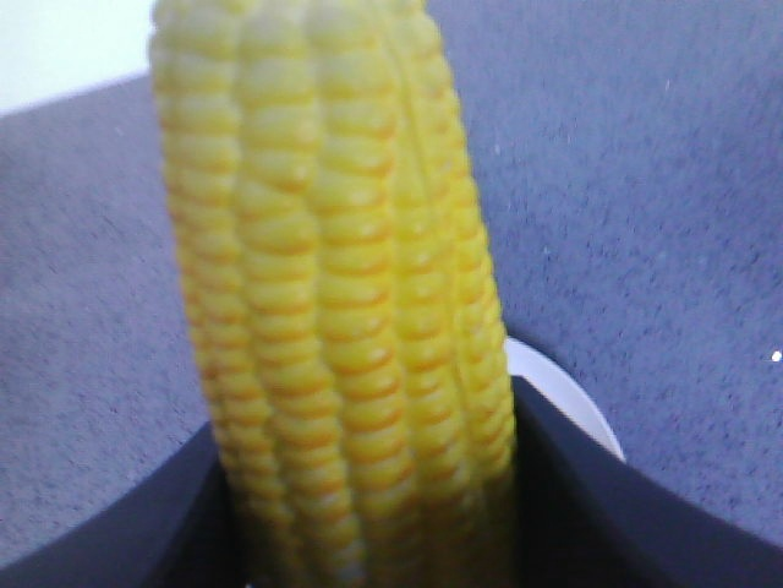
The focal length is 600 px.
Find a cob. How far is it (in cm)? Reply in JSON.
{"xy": [340, 297], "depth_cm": 7.7}
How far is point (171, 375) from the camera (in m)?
0.394
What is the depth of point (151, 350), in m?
0.402
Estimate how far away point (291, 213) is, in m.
0.074
